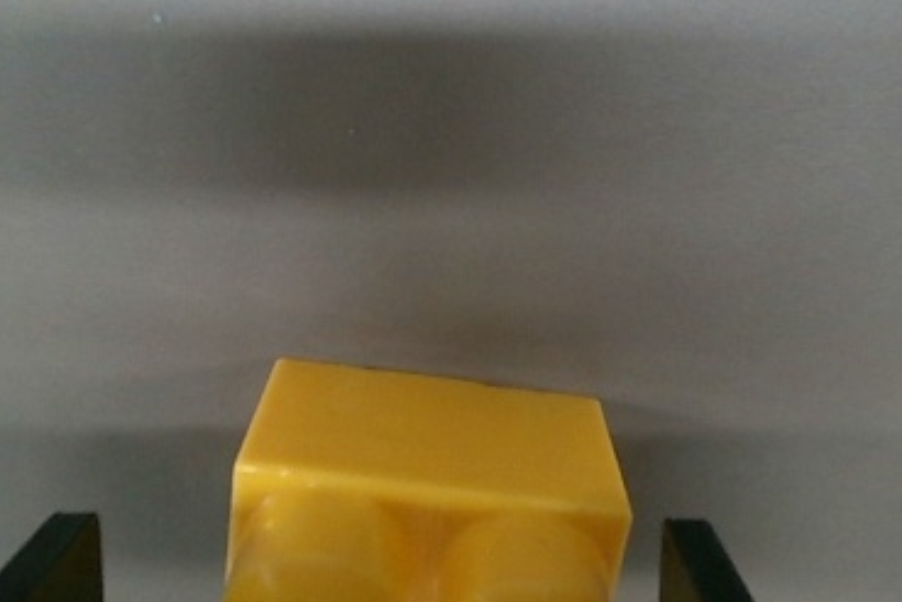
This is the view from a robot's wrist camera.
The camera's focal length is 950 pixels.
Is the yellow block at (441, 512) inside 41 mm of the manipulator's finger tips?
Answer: yes
